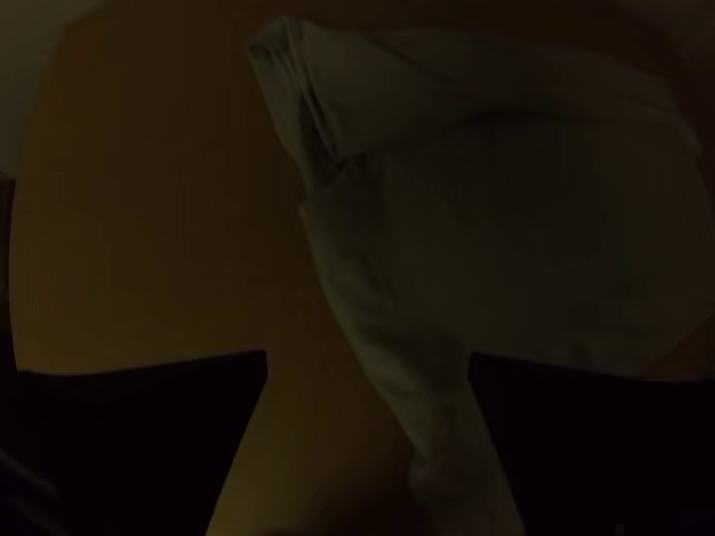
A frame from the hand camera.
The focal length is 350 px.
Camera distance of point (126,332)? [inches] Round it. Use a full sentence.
From the viewpoint of this photo, point (126,332) is 8 inches away.
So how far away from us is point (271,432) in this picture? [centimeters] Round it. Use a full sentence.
The estimated depth of point (271,432) from the camera is 21 centimeters.
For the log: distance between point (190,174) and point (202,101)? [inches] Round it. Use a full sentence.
The actual distance between point (190,174) and point (202,101) is close to 3 inches.
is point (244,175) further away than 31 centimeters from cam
no
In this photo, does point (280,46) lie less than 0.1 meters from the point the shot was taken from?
no
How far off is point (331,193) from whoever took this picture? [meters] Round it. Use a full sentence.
Seen from the camera, point (331,193) lies at a depth of 0.24 meters.
